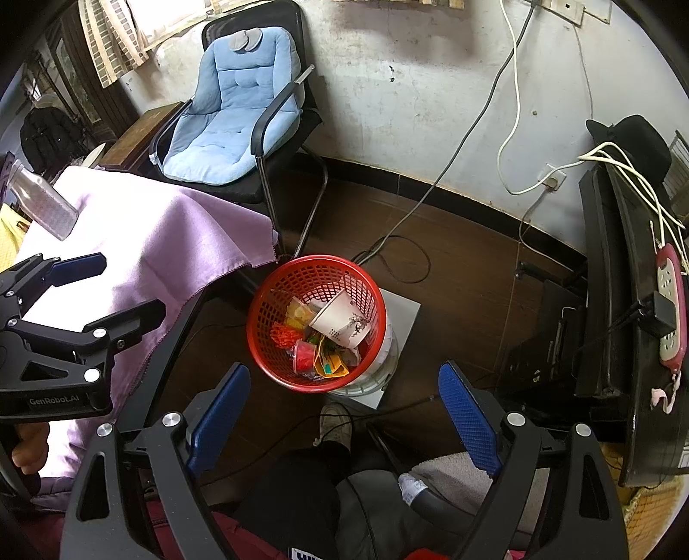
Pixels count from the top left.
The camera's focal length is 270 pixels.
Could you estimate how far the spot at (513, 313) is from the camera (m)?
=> 0.893
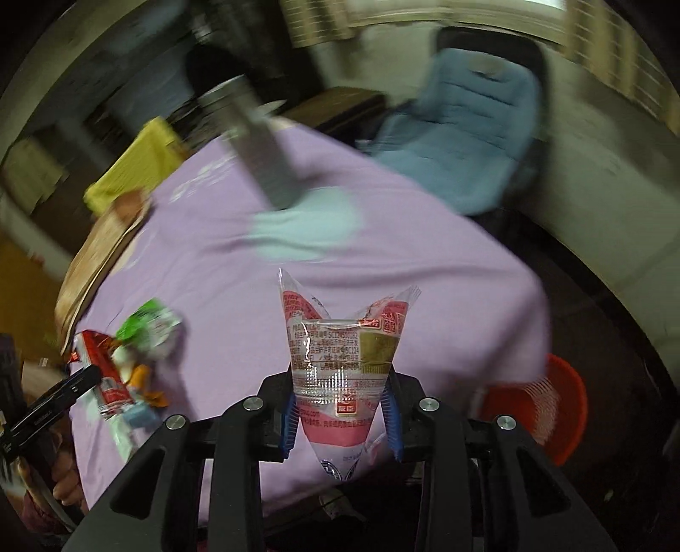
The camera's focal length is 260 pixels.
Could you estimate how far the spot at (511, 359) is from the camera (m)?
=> 0.227
